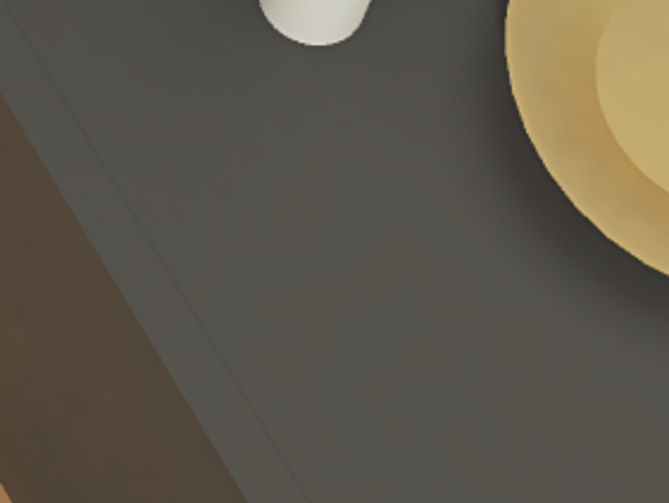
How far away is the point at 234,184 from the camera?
432 millimetres

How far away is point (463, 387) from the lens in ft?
1.388

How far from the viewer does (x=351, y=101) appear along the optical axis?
449 mm

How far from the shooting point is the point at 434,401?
420 mm

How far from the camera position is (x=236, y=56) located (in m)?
0.447

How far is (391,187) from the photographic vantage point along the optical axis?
441 millimetres

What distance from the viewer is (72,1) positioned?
443mm

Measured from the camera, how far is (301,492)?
15.89 inches
